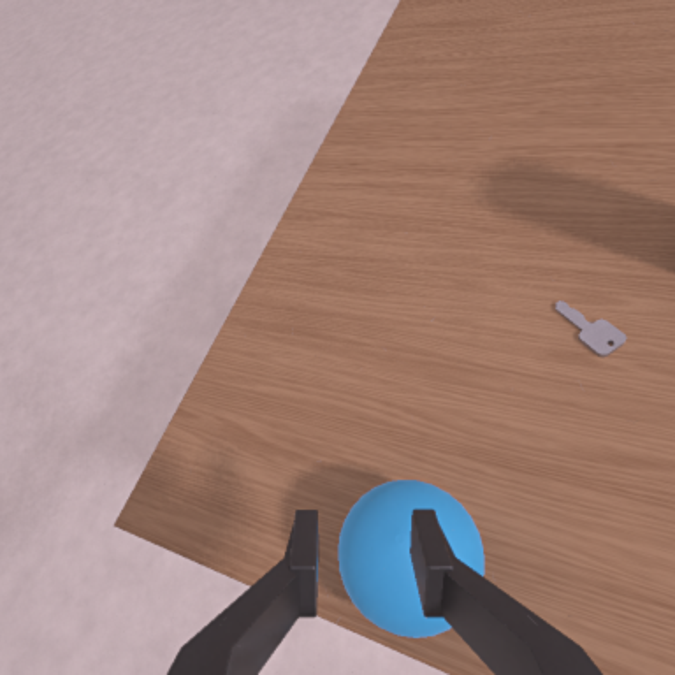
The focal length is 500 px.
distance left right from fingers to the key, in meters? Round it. right: 0.15
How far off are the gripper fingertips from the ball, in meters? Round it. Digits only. 0.07
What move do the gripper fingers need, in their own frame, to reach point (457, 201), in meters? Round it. right: 0.09 / up: 0.08 / forward: 0.29
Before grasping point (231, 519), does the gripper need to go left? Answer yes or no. Yes
